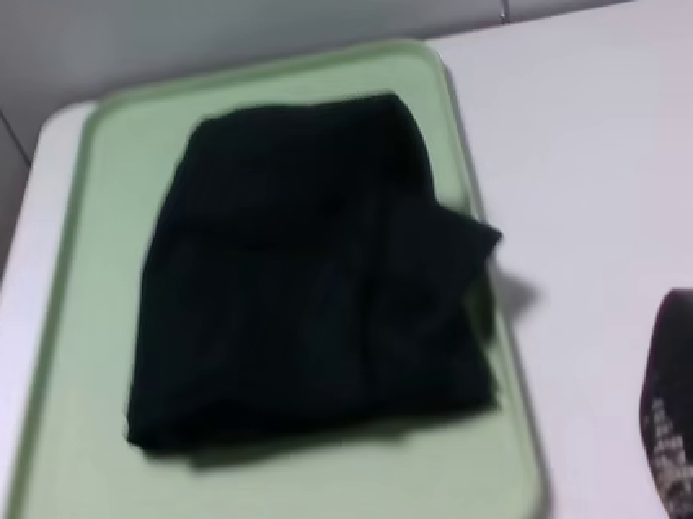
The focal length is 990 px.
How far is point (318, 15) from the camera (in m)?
0.726
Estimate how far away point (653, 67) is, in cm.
63.6
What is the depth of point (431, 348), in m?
0.481
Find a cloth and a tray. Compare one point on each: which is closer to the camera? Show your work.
Cloth: pixel (308, 268), depth ≈ 51.7 cm
Tray: pixel (463, 467), depth ≈ 46.9 cm
Depths: 46.9 < 51.7
Closer: tray
